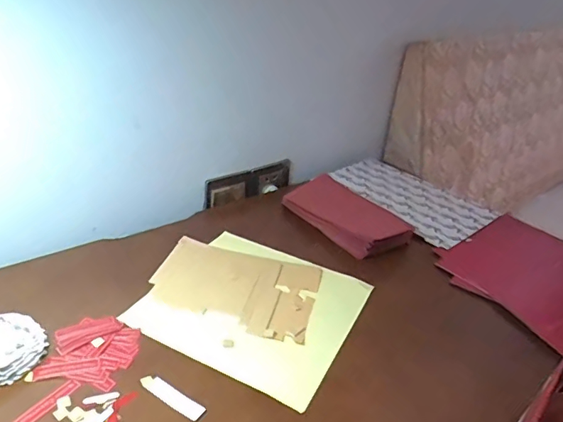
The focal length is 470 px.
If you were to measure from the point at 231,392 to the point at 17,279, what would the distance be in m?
0.30

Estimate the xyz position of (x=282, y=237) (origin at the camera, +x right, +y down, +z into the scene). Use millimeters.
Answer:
(2, 39, 675)

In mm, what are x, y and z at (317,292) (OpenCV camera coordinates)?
(44, 100, 576)

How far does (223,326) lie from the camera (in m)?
0.50

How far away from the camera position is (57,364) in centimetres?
44.1

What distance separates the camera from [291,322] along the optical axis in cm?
52.3

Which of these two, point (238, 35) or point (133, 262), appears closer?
point (133, 262)

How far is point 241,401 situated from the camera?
16.75 inches

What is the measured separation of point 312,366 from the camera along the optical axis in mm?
471

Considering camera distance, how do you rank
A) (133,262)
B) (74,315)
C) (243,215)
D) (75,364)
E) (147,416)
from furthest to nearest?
(243,215), (133,262), (74,315), (75,364), (147,416)

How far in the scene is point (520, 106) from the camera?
1.31m

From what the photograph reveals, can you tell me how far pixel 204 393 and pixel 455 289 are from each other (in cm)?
36.1

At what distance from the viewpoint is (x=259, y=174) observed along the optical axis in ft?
2.65

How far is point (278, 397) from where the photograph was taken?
0.43 m

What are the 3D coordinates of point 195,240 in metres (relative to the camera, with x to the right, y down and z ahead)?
(-0.117, 0.041, 0.632)

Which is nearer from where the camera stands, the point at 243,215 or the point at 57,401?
the point at 57,401

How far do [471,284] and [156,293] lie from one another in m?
0.41

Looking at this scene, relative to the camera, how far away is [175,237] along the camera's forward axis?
643 mm

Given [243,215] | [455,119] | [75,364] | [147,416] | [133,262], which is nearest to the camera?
[147,416]

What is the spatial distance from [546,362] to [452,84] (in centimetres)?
58.7

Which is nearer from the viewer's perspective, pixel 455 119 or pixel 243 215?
pixel 243 215

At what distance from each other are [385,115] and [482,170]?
1.310 feet

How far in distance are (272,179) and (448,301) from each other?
35.5 centimetres
